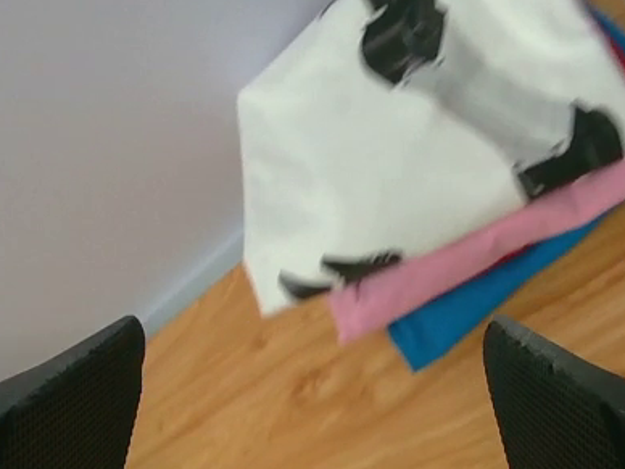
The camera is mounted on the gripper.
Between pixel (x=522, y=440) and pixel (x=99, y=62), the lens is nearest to pixel (x=522, y=440).
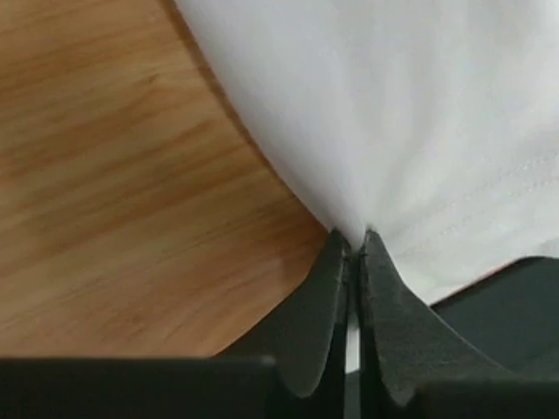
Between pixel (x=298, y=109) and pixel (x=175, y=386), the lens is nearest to pixel (x=175, y=386).
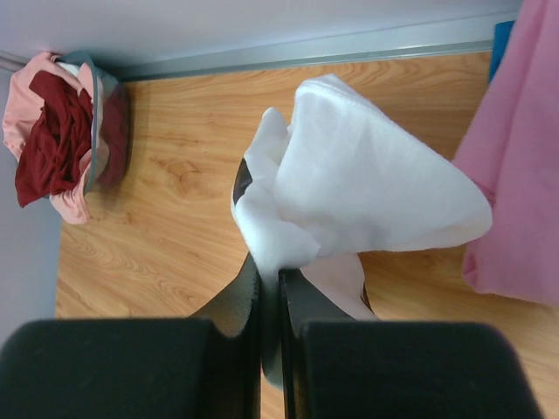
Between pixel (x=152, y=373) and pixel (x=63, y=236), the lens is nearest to pixel (x=152, y=373).
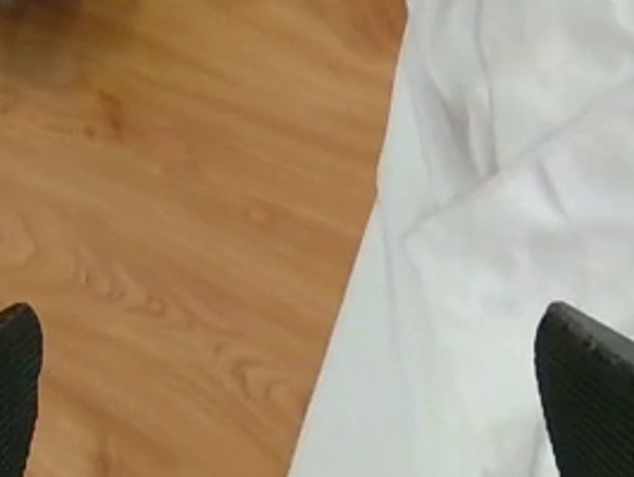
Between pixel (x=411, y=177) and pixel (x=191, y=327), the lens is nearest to pixel (x=411, y=177).
